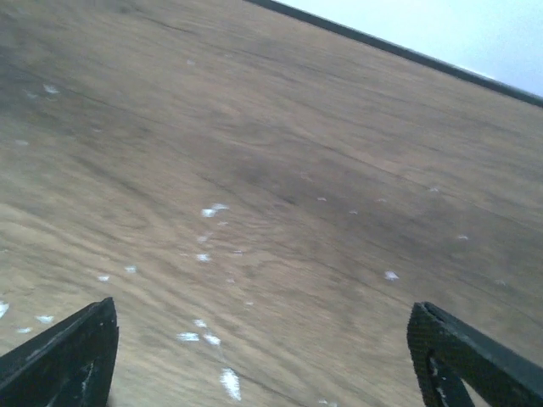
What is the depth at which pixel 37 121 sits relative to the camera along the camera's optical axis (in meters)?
0.343

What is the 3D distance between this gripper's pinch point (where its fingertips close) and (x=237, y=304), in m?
0.197

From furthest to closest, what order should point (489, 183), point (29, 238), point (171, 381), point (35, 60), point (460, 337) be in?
point (35, 60)
point (489, 183)
point (29, 238)
point (171, 381)
point (460, 337)

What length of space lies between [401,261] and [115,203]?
0.274 meters

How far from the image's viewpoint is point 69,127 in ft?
1.126

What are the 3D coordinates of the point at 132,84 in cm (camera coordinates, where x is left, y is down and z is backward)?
(15.5, -13.5, -37.1)

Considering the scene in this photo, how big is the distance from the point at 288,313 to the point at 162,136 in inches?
8.59

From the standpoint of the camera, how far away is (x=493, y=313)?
0.293 meters

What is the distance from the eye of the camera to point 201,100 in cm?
36.8

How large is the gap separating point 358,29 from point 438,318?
0.464m

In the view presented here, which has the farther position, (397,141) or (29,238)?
(397,141)

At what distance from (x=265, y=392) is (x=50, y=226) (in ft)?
0.779

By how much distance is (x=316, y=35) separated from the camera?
422 millimetres

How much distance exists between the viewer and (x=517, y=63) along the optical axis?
0.399 m

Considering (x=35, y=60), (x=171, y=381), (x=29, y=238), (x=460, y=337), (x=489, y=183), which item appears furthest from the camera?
(x=35, y=60)

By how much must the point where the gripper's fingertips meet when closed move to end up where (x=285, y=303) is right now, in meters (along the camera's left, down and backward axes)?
(-0.012, 0.052, -0.191)

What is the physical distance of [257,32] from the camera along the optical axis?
16.44 inches

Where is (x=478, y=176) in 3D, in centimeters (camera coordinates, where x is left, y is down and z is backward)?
(-22.4, -2.9, -35.1)

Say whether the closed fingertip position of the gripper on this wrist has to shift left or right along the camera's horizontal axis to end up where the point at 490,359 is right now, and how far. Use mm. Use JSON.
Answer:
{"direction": "right", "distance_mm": 38}

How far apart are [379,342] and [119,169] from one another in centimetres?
29.0

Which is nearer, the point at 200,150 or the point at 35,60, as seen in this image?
the point at 200,150

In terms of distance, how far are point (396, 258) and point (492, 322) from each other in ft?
0.319

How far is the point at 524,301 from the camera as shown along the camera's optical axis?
299 mm

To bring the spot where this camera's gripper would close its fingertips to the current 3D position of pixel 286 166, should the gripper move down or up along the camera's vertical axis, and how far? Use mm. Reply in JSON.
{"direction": "up", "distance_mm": 72}

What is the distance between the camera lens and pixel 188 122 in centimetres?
35.5

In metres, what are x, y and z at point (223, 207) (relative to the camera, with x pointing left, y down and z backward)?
(0.044, 0.004, -0.319)

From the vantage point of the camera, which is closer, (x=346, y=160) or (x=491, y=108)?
(x=346, y=160)
